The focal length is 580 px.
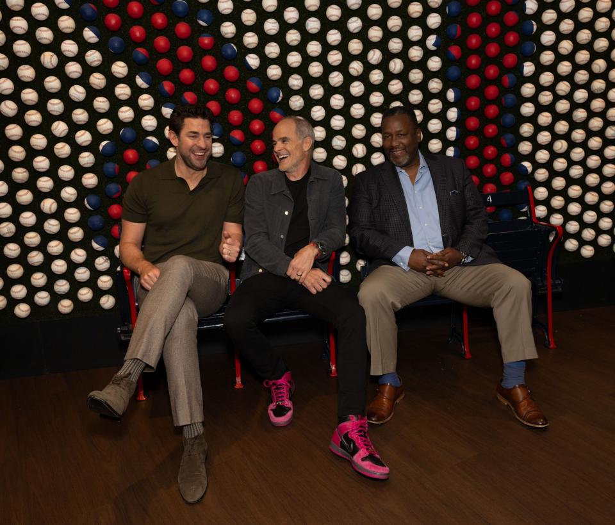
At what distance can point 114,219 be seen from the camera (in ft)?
11.8

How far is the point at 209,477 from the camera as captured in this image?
2.39 m

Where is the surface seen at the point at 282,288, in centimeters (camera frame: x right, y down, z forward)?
(-12, 13, 291)

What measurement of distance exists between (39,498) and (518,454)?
6.47ft

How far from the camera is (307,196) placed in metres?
3.10

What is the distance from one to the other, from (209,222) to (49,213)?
3.62ft

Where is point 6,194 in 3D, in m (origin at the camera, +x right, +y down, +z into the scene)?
(-1.77, -0.40, 3.40)

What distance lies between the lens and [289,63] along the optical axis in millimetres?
3641

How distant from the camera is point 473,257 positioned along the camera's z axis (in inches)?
121

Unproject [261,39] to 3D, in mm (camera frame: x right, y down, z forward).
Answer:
(-287, -1395, 3615)

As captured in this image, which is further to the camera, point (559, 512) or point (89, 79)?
point (89, 79)

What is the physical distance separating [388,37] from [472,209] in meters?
1.34

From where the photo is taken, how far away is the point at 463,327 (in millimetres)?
3604

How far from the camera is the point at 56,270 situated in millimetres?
3531

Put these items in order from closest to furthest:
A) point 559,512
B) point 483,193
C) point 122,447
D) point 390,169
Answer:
point 559,512
point 122,447
point 390,169
point 483,193

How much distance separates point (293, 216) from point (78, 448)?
5.07 ft

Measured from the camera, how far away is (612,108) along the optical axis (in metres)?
4.11

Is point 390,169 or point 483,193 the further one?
point 483,193

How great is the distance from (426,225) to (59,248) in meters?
2.19

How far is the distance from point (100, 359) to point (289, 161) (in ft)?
6.03

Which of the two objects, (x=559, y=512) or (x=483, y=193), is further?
(x=483, y=193)

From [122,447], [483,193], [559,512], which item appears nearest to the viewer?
[559,512]

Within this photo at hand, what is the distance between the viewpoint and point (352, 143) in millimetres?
3865
